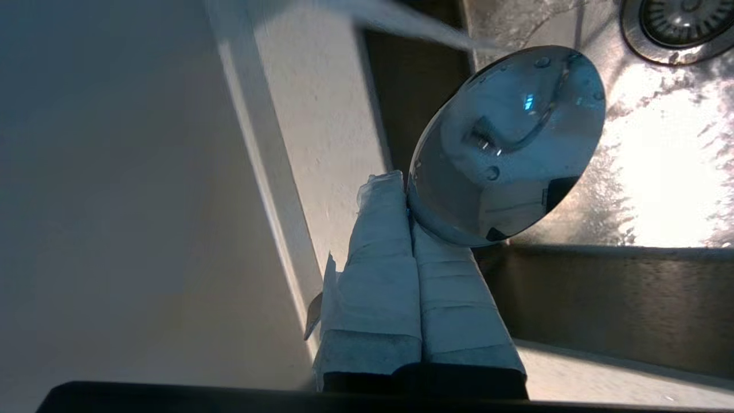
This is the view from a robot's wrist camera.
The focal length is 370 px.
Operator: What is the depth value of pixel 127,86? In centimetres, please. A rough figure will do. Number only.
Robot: 39
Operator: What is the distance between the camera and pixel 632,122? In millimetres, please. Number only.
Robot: 415
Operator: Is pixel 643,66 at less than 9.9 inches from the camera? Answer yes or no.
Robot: No.
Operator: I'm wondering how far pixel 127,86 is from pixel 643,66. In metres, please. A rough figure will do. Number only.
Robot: 0.56
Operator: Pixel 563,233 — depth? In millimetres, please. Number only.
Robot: 497
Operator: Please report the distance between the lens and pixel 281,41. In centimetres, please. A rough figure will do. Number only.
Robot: 42
